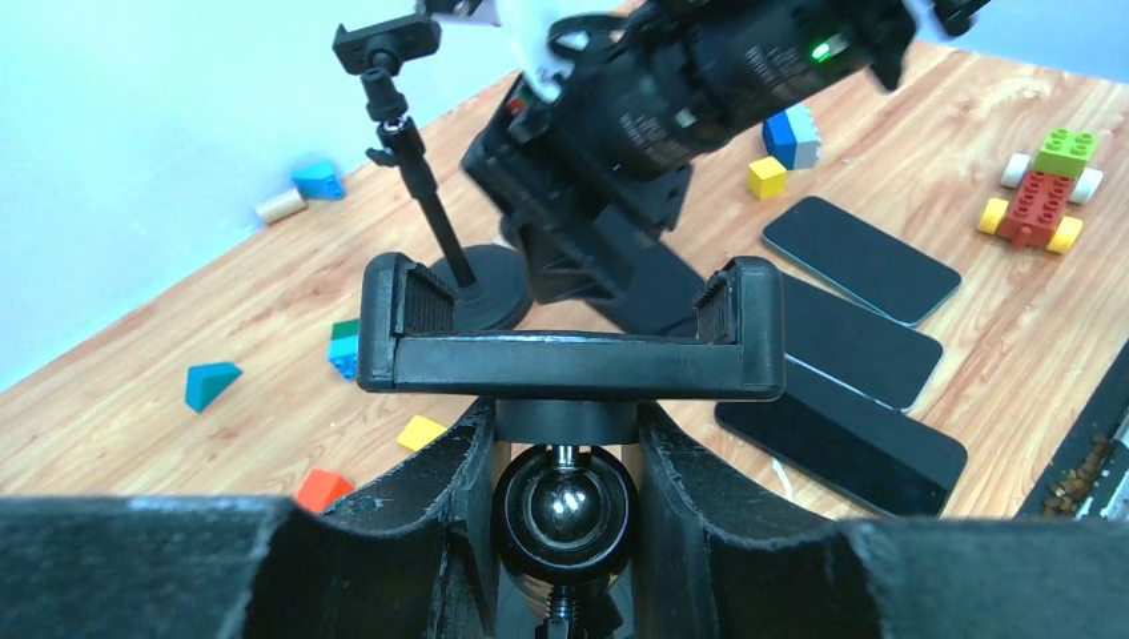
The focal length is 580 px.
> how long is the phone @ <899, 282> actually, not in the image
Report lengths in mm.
The estimate for the length of the phone @ <899, 282> is 144 millimetres.
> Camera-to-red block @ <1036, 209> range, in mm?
The red block @ <1036, 209> appears at a camera distance of 436 millimetres.
